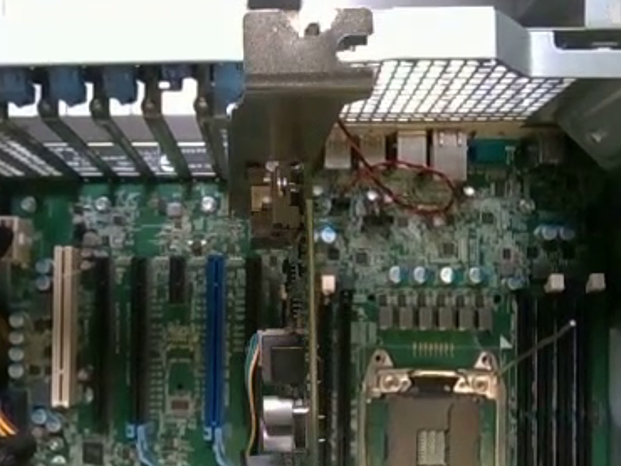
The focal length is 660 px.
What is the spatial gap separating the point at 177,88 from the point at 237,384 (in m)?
0.164

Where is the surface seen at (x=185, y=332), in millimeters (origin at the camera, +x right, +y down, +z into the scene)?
(-68, 54, 351)

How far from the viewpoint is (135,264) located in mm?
351

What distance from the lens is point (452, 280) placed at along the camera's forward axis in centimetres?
36.3

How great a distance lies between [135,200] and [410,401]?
0.184 meters

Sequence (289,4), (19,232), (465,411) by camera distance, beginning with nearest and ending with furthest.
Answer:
1. (19,232)
2. (465,411)
3. (289,4)

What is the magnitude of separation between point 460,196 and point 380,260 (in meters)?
0.054

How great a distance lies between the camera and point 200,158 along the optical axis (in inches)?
12.67

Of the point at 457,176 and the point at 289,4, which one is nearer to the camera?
the point at 457,176

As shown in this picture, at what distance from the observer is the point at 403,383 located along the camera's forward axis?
1.154ft

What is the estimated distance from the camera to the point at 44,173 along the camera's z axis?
13.37 inches

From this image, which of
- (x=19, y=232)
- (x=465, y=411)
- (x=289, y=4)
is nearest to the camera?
(x=19, y=232)

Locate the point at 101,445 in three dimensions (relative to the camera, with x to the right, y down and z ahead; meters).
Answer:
(-0.113, 0.115, 0.338)

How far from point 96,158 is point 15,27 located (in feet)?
0.351

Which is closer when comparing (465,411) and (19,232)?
(19,232)

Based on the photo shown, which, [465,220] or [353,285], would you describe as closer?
[353,285]

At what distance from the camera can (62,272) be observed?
0.338 m

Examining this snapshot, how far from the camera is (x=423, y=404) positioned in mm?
351

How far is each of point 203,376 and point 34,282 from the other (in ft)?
0.351

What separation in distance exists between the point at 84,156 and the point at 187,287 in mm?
88

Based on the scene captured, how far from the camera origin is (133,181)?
36.1 centimetres

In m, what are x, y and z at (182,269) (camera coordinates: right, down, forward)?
(-0.069, 0.019, 0.350)

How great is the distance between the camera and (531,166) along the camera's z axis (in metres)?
0.372
